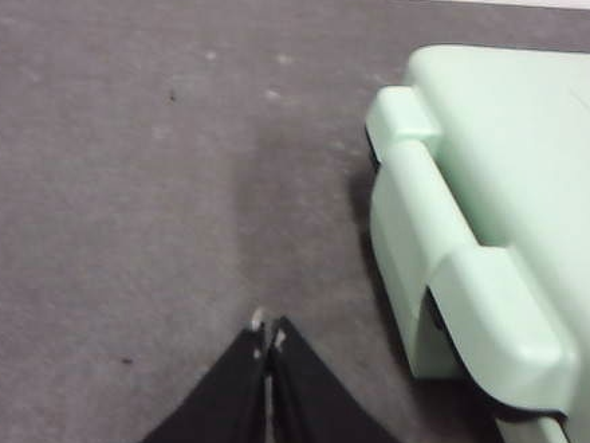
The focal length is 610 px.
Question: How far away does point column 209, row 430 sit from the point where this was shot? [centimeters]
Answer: Seen from the camera, point column 209, row 430 lies at a depth of 8.1 centimeters.

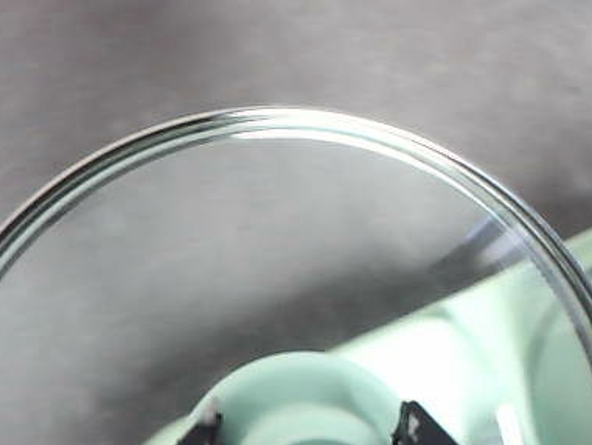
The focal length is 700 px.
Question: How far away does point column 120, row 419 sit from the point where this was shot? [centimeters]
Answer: Seen from the camera, point column 120, row 419 lies at a depth of 36.9 centimeters.

